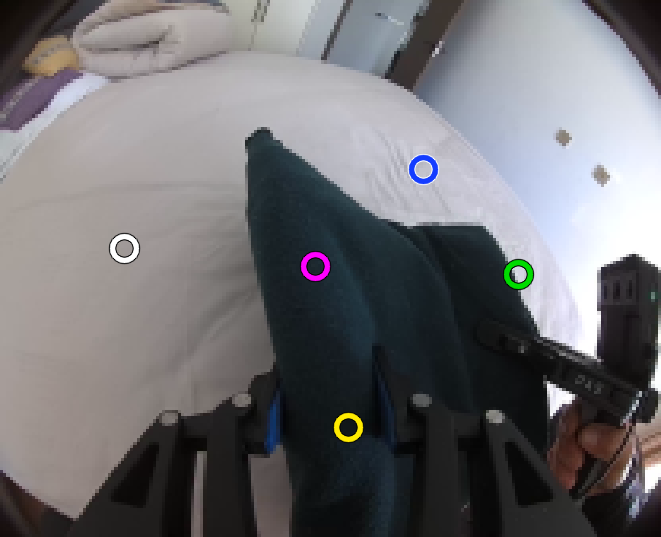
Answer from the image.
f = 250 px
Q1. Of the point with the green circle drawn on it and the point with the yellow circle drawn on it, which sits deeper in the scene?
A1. point with the green circle drawn on it

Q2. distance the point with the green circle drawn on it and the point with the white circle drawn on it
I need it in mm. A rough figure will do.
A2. 548

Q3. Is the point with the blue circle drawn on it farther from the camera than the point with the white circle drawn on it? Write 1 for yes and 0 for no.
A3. 1

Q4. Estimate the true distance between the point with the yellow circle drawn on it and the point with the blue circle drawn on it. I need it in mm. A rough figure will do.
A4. 485

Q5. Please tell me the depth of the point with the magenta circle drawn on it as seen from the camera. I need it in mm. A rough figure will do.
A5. 106

